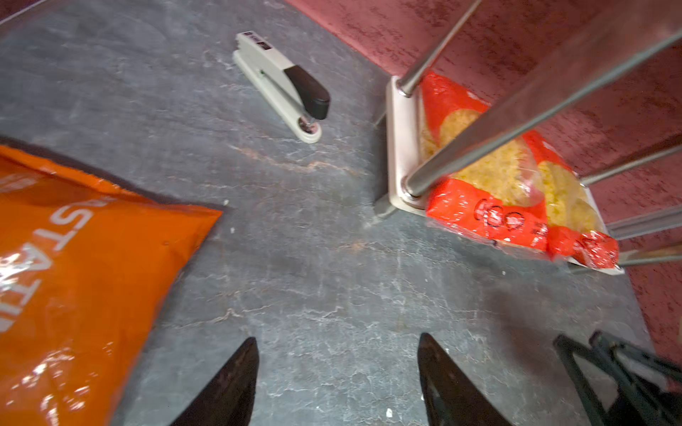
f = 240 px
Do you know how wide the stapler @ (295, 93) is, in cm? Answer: approx. 6 cm
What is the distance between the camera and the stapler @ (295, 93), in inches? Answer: approx. 11 in
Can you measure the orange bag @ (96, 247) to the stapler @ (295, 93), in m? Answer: approx. 0.23 m
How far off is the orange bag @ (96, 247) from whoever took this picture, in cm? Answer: approx. 15 cm
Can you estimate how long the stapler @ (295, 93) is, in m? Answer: approx. 0.14 m
